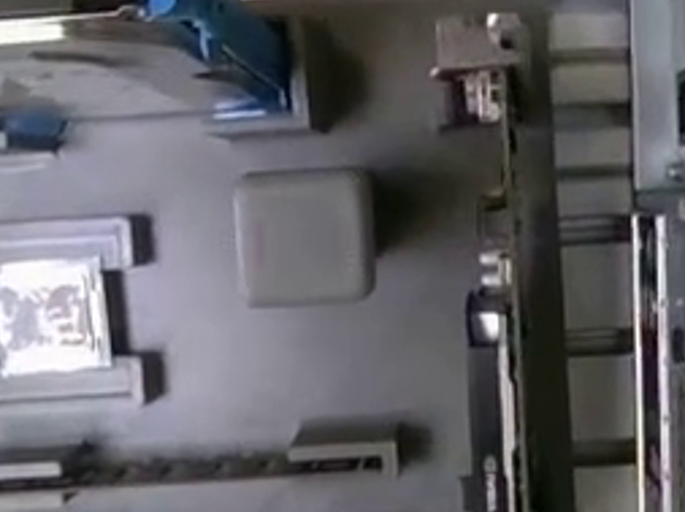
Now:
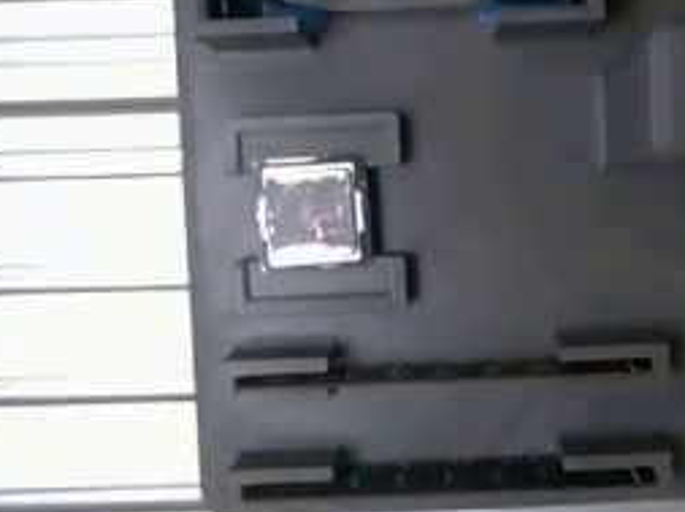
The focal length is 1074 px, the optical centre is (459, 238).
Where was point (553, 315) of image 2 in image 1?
[298, 410]
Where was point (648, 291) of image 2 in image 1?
[389, 385]
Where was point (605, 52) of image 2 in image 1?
[338, 151]
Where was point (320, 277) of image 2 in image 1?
[60, 379]
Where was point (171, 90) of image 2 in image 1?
out of view
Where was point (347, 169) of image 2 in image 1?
[82, 273]
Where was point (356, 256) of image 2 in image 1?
[94, 357]
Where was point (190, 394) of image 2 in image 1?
out of view
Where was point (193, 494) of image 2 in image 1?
out of view
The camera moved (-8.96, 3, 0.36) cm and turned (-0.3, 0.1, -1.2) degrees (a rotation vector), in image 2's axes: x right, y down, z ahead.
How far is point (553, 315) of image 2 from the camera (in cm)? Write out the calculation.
Same point in image 1: (298, 410)
Lens distortion: small
With the camera's turn undone = (298, 410) rotated by (0.3, -0.1, 1.2) degrees = (293, 401)
Shift in x = 293 − 553 = -260 px
Pixels from centre = 293 − 459 = -166 px
Depth = (focal length × move right − pixels from centre × move ahead) / shift = (1074 × (-8.96) − (-166) × 0.36) / (-260) = (-9623.04 − (-59.76)) / (-260) = -9563.28 / (-260) = 36.8 cm
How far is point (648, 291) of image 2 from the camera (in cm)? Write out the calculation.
Same point in image 1: (389, 385)
Lens distortion: small
With the camera's turn undone = (389, 385) rotated by (0.3, -0.1, 1.2) degrees = (384, 378)
Shift in x = 384 − 648 = -264 px
Pixels from centre = 384 − 459 = -75 px
Depth = (focal length × move right − pixels from centre × move ahead) / shift = (1074 × (-8.96) − (-75) × 0.36) / (-264) = (-9623.04 − (-27)) / (-264) = -9596.04 / (-264) = 36.3 cm
